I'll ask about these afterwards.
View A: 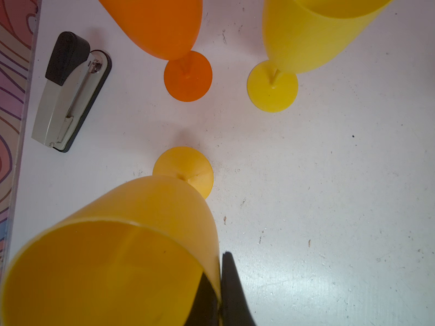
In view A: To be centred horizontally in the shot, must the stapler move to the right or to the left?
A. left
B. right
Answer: B
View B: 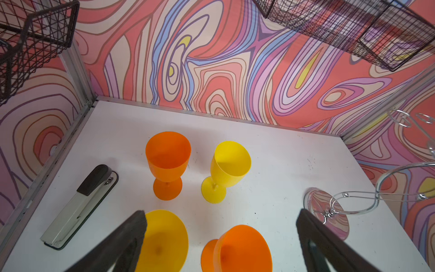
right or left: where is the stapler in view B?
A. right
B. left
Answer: B
